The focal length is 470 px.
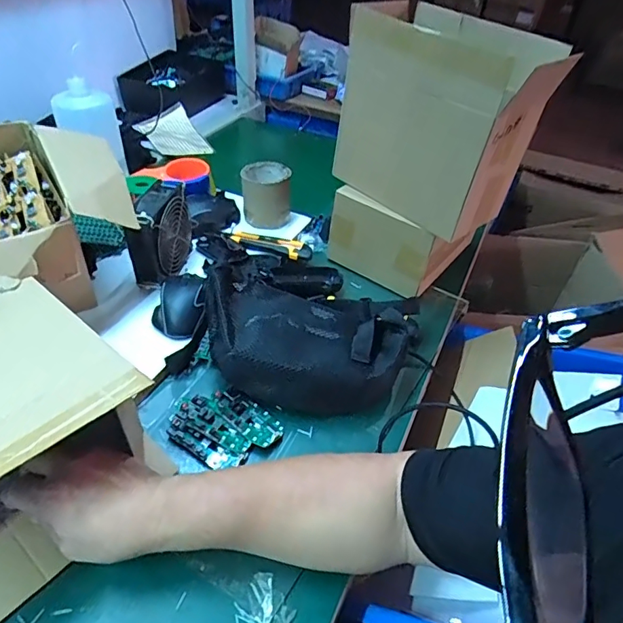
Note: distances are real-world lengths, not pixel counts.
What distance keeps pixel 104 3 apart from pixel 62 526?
114.4 centimetres

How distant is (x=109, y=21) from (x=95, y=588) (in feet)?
3.829

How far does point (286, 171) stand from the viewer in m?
0.810

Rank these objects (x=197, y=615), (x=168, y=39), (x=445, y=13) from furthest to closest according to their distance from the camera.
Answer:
(x=168, y=39)
(x=445, y=13)
(x=197, y=615)

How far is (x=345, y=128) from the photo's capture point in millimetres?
773

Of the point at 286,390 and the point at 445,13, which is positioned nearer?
the point at 286,390

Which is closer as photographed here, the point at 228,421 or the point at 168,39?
the point at 228,421

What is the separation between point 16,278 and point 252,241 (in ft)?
1.173

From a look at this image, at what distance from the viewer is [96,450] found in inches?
16.60

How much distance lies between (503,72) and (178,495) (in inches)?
23.27

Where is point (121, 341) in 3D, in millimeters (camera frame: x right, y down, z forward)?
(-252, 40, 626)

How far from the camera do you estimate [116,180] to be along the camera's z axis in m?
0.623

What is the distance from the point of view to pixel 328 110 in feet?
4.353

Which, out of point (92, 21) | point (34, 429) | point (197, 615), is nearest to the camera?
point (34, 429)

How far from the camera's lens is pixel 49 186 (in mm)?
595

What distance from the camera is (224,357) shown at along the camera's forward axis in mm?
537

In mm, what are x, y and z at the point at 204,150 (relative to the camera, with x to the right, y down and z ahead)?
(-249, -374, 1100)

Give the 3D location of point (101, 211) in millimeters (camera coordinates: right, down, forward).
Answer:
(-251, -120, 564)

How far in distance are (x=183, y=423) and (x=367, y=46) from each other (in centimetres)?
49.1

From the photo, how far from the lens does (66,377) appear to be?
16.37 inches

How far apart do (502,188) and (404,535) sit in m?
0.466

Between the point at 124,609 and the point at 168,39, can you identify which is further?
the point at 168,39

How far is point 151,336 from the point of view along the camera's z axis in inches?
24.52
